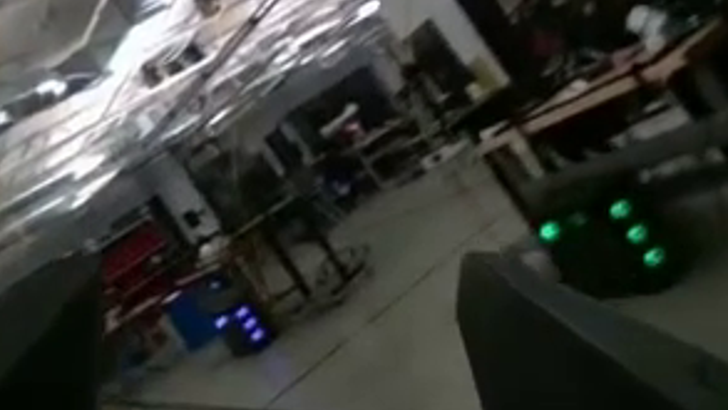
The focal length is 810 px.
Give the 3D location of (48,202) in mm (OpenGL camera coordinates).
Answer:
(-2095, 8, -5115)

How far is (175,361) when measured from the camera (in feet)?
19.379

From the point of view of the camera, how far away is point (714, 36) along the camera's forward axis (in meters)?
3.173

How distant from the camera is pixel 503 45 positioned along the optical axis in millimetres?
4283

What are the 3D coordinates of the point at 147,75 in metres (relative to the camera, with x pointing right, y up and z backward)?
(-1.459, 0.871, -5.259)

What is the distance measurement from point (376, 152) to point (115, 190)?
1.840 meters

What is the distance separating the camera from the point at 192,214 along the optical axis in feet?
18.051

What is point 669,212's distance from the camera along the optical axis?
3.832 m

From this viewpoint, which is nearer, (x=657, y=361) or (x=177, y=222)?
(x=657, y=361)

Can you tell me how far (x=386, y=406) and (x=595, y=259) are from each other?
111.6 cm

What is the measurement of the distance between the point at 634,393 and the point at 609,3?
3.754m

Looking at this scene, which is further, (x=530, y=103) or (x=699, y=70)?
(x=530, y=103)

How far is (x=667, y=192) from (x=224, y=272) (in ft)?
9.847

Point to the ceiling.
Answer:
(23, 33)

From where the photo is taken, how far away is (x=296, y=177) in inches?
224.50

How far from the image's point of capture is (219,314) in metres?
5.660

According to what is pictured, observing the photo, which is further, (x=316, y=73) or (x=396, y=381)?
(x=316, y=73)

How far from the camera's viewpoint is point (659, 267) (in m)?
3.503
